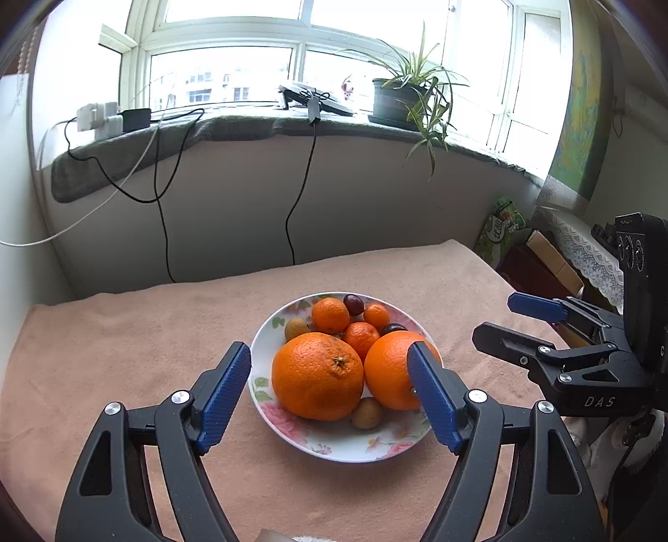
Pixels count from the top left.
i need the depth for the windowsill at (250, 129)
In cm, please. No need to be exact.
34 cm or so.
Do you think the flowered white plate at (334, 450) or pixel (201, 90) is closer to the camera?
The flowered white plate at (334, 450) is closest.
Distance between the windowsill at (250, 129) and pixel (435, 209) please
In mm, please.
The distance is about 486 mm.
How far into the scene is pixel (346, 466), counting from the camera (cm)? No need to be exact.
16 cm.
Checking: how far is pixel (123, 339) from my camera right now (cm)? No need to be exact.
The depth is 21 cm.
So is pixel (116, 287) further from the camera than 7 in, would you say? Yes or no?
yes
